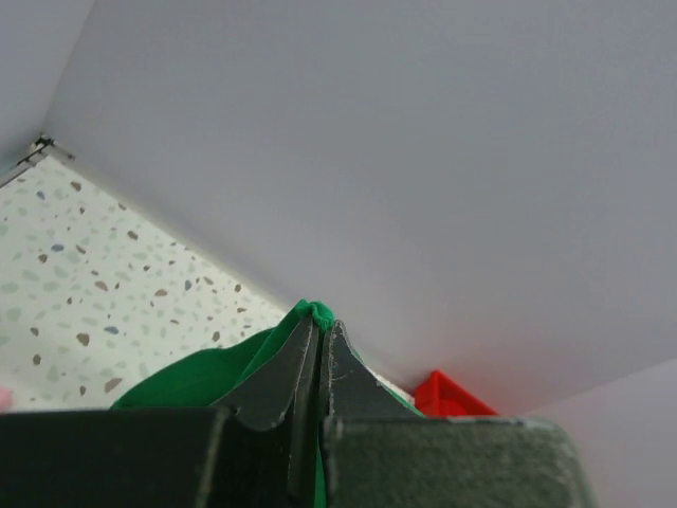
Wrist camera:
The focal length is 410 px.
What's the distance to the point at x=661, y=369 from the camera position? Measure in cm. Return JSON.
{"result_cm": 87.2}

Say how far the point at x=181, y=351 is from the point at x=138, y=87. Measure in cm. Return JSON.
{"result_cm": 40.7}

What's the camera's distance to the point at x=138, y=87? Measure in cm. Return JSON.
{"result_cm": 61.0}

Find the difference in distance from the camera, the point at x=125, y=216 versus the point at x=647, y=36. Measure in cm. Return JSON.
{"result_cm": 21.1}

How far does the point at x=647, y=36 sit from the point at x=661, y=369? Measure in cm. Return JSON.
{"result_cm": 70.5}

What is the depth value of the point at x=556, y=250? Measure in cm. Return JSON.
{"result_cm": 71.0}

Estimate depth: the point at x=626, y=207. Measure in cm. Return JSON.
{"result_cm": 64.2}

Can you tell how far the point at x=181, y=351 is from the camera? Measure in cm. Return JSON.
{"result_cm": 64.4}

